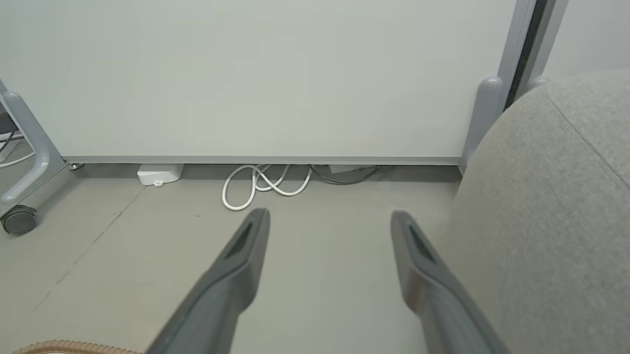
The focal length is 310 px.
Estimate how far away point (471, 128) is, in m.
0.58
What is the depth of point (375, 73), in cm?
53.1
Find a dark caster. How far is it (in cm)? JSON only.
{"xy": [19, 219], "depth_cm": 62.9}
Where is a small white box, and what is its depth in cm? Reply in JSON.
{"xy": [159, 175], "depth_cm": 73.9}
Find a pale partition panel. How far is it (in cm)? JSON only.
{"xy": [259, 67], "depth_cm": 54.2}
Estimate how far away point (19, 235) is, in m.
0.64
